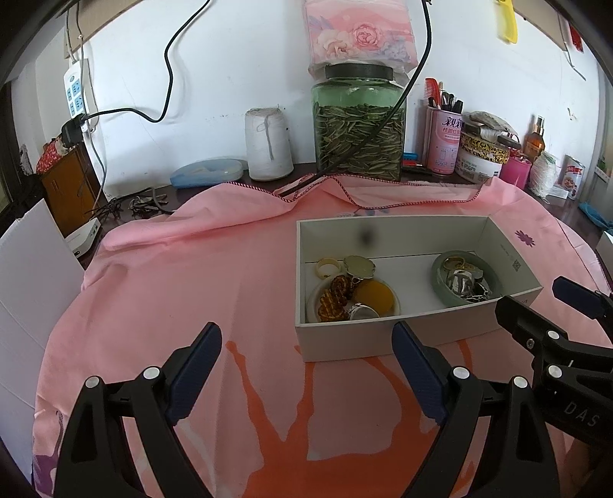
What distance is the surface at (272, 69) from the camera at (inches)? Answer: ~11.3 in.
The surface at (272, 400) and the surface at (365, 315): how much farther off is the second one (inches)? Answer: ~0.9 in.
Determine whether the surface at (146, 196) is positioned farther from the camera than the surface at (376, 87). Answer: Yes.
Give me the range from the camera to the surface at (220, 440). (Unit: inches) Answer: ~4.1 in.
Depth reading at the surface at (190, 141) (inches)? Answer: ~14.4 in.
